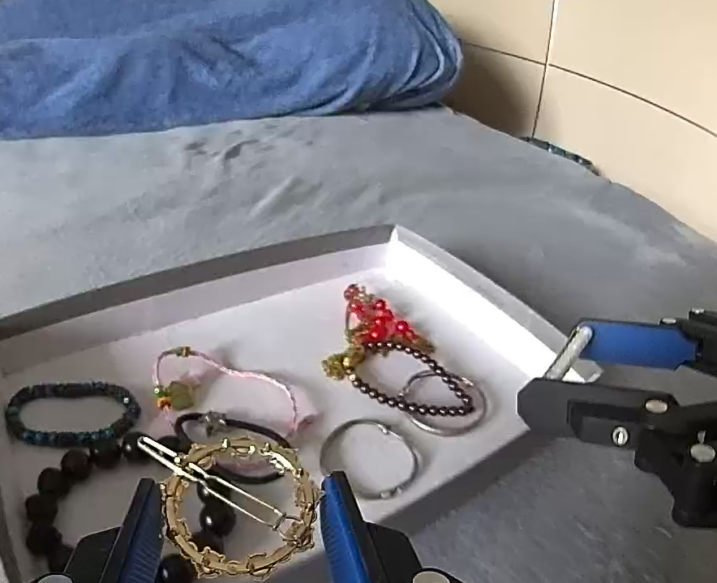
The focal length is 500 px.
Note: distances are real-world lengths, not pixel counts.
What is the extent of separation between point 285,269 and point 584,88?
4.694ft

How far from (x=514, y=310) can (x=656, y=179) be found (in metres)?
1.244

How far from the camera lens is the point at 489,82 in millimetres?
1676

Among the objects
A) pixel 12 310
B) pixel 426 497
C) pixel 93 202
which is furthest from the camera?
pixel 93 202

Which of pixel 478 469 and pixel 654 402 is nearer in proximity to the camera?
pixel 654 402

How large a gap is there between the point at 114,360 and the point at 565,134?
156.4cm

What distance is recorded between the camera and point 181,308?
0.288 meters

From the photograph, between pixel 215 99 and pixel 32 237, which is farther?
pixel 215 99

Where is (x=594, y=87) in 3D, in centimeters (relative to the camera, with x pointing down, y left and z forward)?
(-63.5, -74.6, 132.4)

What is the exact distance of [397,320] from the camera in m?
0.320

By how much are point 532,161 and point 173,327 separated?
752mm

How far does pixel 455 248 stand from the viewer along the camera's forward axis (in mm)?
461

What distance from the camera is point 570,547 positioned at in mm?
197

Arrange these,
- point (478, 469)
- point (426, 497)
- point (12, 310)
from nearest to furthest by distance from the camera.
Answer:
point (426, 497) → point (478, 469) → point (12, 310)

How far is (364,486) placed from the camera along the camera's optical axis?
210 mm

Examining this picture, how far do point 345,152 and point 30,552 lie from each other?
0.645 m

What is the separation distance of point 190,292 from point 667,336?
0.846 ft

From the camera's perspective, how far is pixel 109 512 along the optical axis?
0.171 meters

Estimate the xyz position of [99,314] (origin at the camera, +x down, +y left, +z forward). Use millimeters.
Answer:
(10, 145, 255)

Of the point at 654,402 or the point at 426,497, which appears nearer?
the point at 654,402

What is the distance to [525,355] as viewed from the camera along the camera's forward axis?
0.303 meters

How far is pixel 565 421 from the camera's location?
14.9 cm

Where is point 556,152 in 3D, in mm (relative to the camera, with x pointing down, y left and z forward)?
(-419, -596, 1359)
